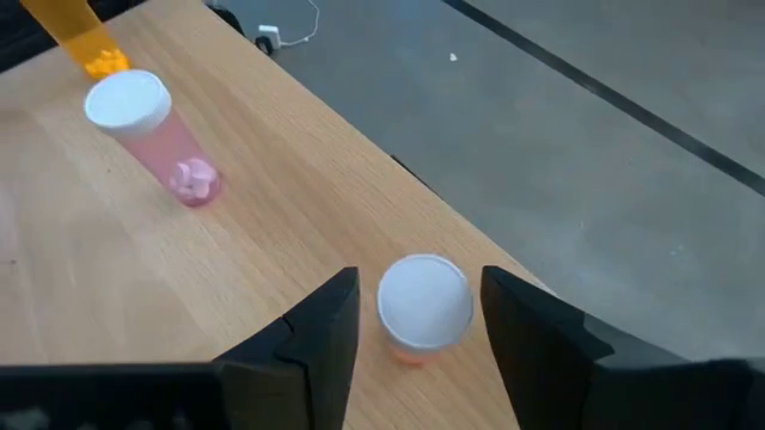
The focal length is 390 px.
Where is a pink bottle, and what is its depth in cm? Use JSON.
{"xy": [128, 102], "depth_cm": 13.2}
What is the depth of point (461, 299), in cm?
9.7
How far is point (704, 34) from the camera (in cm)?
167.1
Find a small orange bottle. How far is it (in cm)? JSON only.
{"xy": [67, 18], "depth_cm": 18.3}
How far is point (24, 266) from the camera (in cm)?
16.9
